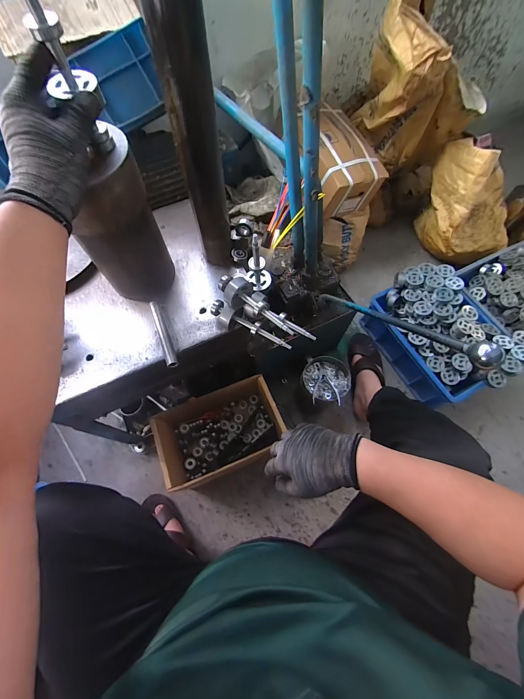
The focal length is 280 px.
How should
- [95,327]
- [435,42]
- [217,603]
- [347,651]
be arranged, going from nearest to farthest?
1. [347,651]
2. [217,603]
3. [95,327]
4. [435,42]

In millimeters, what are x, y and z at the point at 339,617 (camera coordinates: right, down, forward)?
(80, 274, 290)

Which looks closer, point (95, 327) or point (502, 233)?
point (95, 327)

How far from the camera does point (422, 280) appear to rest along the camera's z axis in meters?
0.901

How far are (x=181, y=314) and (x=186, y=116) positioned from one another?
31.2 centimetres

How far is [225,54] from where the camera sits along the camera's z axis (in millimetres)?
816

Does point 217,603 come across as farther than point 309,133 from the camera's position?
No

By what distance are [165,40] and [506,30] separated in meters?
1.820

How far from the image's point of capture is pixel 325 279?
71.4 centimetres

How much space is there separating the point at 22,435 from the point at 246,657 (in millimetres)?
280

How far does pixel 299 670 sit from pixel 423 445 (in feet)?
0.967

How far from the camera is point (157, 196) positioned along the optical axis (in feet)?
2.565

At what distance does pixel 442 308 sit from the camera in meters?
0.863

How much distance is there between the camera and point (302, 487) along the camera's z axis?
387 millimetres

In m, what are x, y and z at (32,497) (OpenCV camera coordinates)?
(-0.185, 0.119, 0.227)

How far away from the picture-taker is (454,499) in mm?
320

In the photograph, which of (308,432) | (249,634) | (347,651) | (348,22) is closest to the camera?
(347,651)

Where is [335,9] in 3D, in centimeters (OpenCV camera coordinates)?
(22.0, -102.0, 84.9)

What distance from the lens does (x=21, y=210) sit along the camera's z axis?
260mm

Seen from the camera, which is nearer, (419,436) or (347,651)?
(347,651)

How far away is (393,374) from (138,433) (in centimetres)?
87.8

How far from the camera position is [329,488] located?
0.371 meters

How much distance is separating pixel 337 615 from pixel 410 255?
1.273 meters
